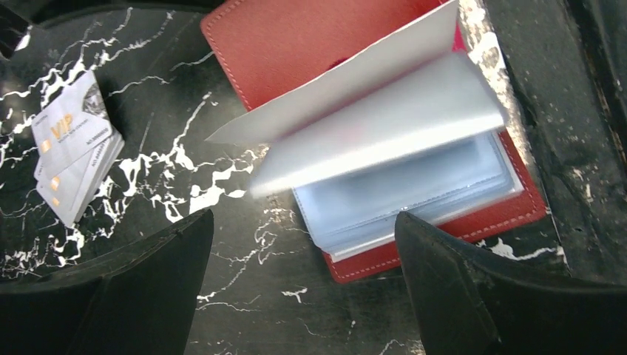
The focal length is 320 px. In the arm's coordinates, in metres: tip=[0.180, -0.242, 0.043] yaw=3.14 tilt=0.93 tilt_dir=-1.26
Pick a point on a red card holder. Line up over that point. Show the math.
Red card holder: at (279, 40)
Going straight down, the gripper lands at: (316, 214)
Offset right in the image ≈ -0.014 m
Offset up in the image ≈ 0.087 m
Image right, in the arm's axes = (cos(yaw), sin(yaw)) = (cos(3.14), sin(3.14)) = (-1.000, 0.002)
Image up, in the arm's axes = (-sin(yaw), cos(yaw)) = (-0.002, -1.000)
Move = offset right · image right + offset up · image up = -0.014 · (-1.000, 0.002) + 0.087 · (-0.002, -1.000) = (0.014, -0.087) m
New position = tip + move = (0.180, -0.242) + (0.014, -0.087) = (0.194, -0.329) m
Length of the move = √(0.014² + (-0.087)²) = 0.088 m
Lined up to begin with (within 0.02 m)? 0.088 ≥ 0.02, so no
